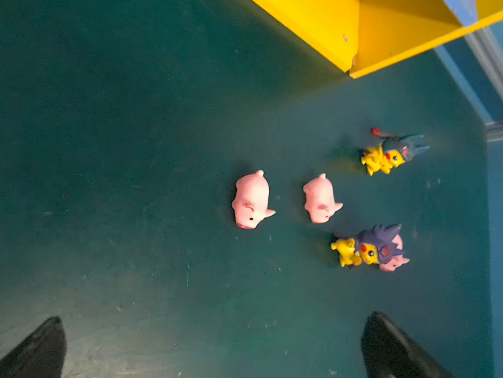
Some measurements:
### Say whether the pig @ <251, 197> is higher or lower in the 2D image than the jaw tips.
higher

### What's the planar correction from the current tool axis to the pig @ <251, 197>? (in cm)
right: 3.2 centimeters / down: 6.5 centimeters

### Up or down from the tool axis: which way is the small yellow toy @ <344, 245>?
down

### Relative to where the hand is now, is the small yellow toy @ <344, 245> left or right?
right

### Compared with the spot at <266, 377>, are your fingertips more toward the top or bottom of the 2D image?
top

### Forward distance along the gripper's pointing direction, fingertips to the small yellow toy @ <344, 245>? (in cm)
19.2 centimeters

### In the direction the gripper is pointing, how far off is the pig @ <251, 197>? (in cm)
15.4 centimeters

